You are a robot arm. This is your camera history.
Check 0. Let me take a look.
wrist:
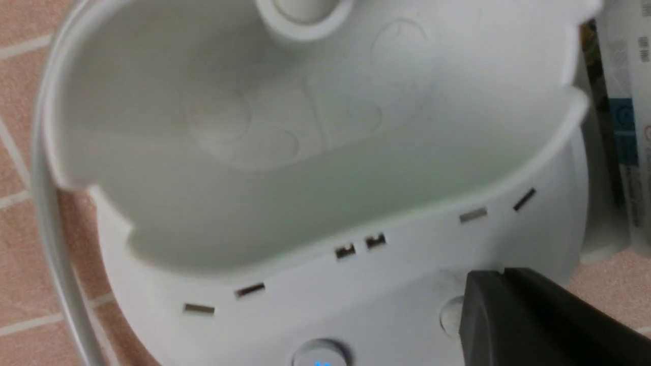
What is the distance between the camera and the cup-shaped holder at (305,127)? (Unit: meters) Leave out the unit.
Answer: 0.118
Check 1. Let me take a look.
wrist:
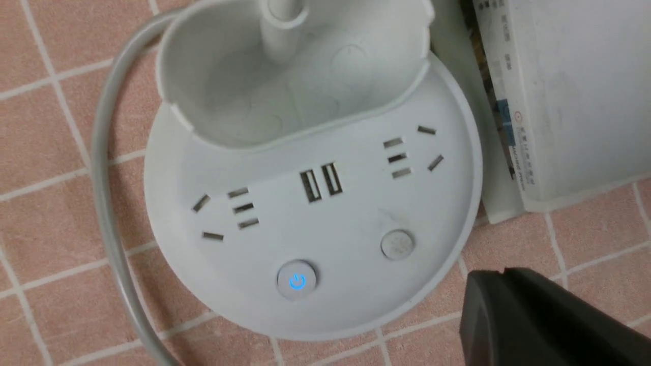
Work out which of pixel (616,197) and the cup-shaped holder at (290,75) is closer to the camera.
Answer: cup-shaped holder at (290,75)
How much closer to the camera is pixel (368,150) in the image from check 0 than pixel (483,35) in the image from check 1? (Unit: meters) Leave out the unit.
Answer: 0.079
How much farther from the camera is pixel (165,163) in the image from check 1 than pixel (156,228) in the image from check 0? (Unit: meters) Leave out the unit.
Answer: 0.102
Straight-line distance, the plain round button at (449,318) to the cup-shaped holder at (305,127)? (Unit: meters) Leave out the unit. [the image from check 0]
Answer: 0.068
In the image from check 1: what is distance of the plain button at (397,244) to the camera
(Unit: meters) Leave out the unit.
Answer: 0.185
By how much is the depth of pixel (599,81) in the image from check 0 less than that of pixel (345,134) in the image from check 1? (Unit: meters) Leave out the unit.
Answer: 0.039
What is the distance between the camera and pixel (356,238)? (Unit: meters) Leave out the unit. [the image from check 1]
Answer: 0.184
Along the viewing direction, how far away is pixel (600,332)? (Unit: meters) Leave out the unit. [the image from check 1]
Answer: 0.087
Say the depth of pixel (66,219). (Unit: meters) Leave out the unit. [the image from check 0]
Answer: 0.144
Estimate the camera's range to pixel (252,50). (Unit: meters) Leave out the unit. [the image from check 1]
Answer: 0.173
